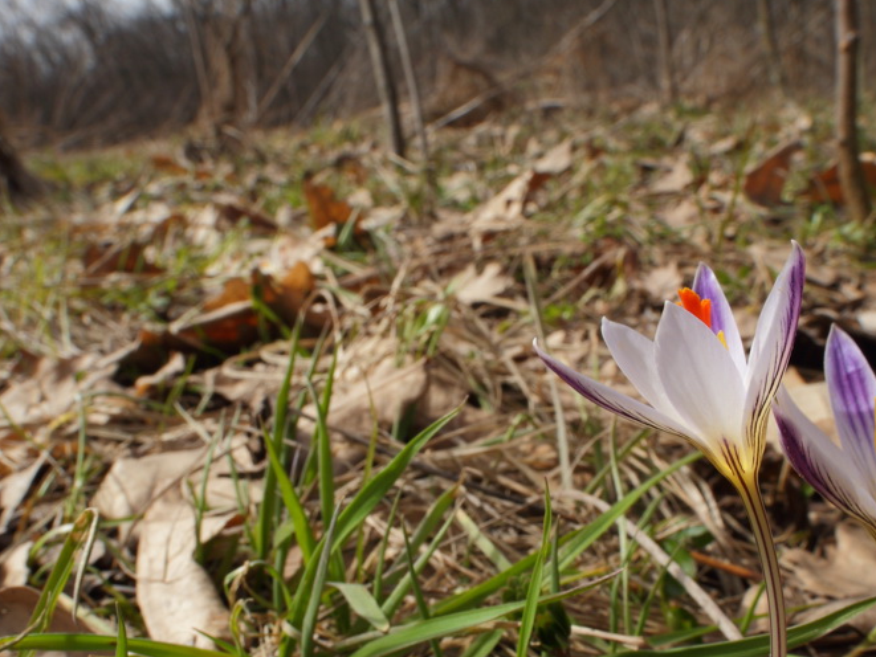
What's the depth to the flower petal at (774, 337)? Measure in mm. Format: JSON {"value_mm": 137}
